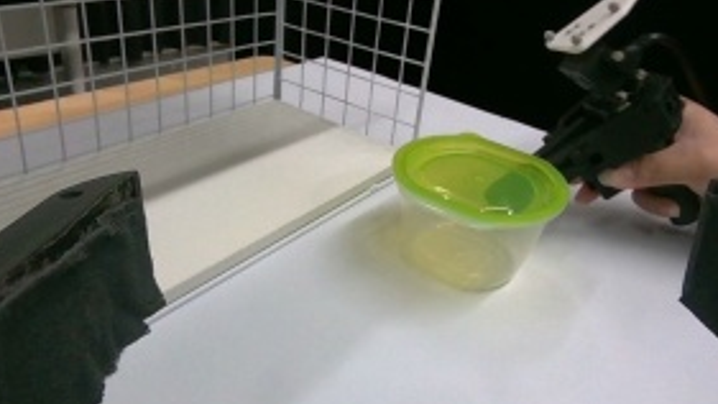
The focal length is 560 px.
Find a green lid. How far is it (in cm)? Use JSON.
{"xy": [486, 182], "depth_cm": 37.0}
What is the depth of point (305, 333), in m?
0.284
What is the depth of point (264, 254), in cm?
33.5
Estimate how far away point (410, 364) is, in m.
0.274
